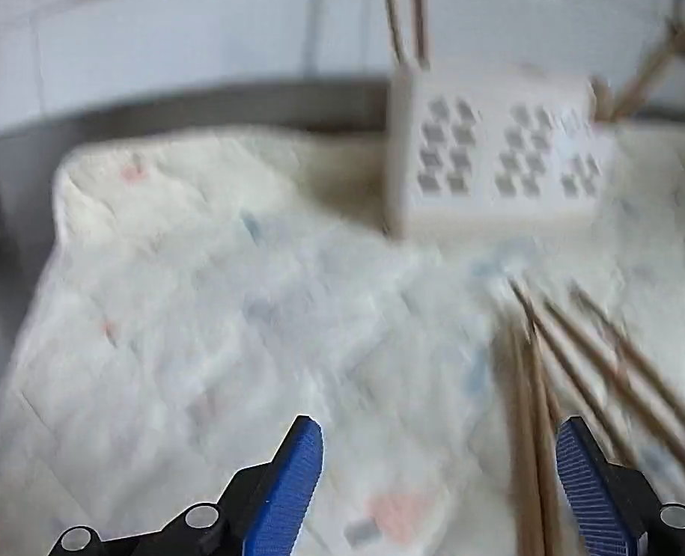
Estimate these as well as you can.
**Please report the distance between the lens and the spot at pixel x=397, y=278. Measure in centimeters. Tell me briefly.**
The camera is 32.8cm from the spot at pixel x=397, y=278.

**For the spot at pixel x=427, y=505 and the spot at pixel x=497, y=95, which is farther from the camera? Tell me briefly.**
The spot at pixel x=497, y=95 sits farther back.

**does the camera sit more than 30cm from the spot at pixel x=350, y=11**
yes

**Tell me how far into the scene the spot at pixel x=537, y=160 sits, measured from the camera. Measure in centimeters. Tell me briefly.**
32.8cm from the camera.

**Next, the distance between the spot at pixel x=350, y=11 and the spot at pixel x=497, y=95. Measure in centimeters. Tell me briefly.**
Just about 17.7cm.

**The spot at pixel x=632, y=54 is how far from the camera in centimeters? Tell me briefly.**
About 41.3cm from the camera.

**Does the spot at pixel x=135, y=468 lie beyond 40cm of the camera?**
no

